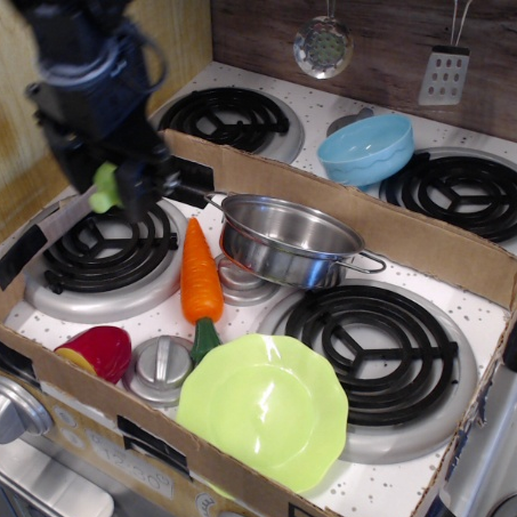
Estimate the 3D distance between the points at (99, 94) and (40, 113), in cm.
7.6
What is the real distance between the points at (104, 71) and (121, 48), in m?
0.020
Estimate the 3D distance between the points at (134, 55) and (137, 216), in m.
0.095
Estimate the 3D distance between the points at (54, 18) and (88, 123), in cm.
6.4
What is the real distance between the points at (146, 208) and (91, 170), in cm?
4.9
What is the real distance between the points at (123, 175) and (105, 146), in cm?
2.5
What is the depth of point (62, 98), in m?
0.364
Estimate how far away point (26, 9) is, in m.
0.314
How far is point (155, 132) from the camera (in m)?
0.371
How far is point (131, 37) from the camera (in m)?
0.352
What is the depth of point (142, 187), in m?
0.386
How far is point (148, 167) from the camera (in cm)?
38.2
